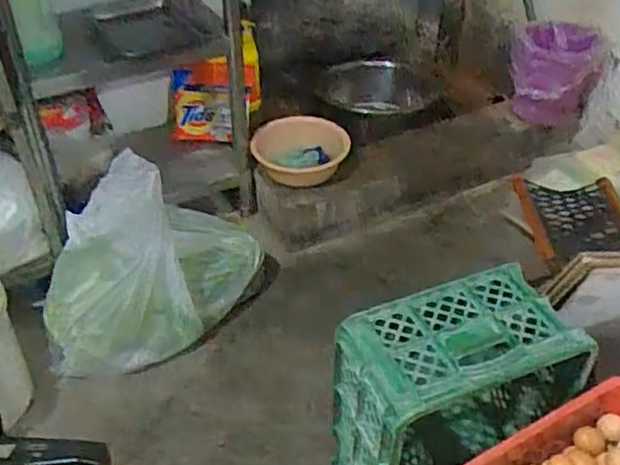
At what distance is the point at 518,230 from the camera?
2007mm

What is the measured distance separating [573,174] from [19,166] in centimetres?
160.7

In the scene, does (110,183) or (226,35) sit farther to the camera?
(226,35)

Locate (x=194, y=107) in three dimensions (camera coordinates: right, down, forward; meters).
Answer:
(-0.362, -0.389, 2.067)

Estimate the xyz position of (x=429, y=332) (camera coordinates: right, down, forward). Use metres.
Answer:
(0.168, 0.141, 0.934)

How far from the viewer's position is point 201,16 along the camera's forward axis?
182.8cm

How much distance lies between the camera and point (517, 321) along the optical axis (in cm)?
95.5

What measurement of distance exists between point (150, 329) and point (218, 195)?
627 millimetres

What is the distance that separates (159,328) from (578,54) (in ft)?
5.360

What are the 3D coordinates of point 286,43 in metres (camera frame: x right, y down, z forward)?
(-0.076, -0.621, 2.176)

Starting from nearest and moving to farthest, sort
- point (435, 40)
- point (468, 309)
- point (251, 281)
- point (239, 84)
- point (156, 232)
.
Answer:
1. point (468, 309)
2. point (156, 232)
3. point (251, 281)
4. point (239, 84)
5. point (435, 40)

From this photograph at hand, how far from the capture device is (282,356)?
5.734ft

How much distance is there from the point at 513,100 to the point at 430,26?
0.402m

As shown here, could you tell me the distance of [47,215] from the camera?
1.689 meters

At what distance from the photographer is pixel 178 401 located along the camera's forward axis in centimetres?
166.1

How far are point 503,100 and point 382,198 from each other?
664mm

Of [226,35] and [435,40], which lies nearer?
[226,35]

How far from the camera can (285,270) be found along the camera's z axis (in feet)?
6.846

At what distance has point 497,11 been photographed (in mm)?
2673

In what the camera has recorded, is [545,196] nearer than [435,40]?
Yes

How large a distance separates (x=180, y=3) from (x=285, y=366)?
1.011 m

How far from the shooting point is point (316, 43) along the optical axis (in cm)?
217.0

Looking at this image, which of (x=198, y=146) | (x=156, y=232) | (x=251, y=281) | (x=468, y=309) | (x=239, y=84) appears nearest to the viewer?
(x=468, y=309)
